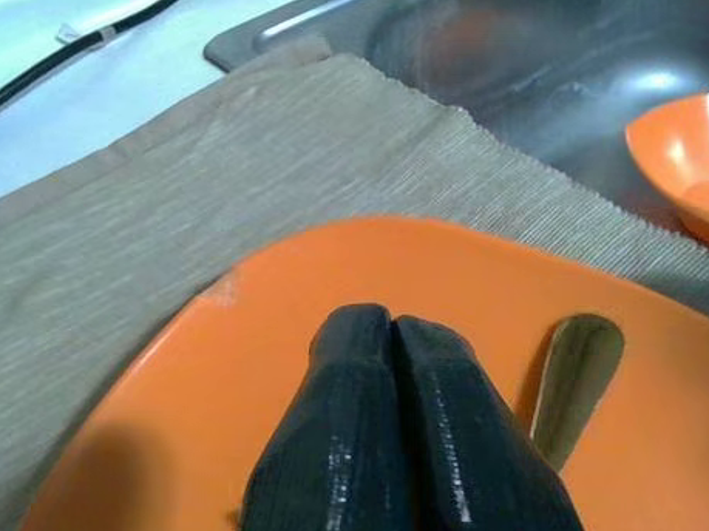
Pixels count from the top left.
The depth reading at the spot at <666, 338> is 7.2 in.
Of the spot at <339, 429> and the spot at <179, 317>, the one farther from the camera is the spot at <179, 317>.
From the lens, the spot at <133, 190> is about 9.9 in away.
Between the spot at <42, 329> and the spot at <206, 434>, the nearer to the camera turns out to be the spot at <206, 434>.
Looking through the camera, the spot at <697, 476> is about 6.2 in away.
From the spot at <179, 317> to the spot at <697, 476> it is 5.8 in.
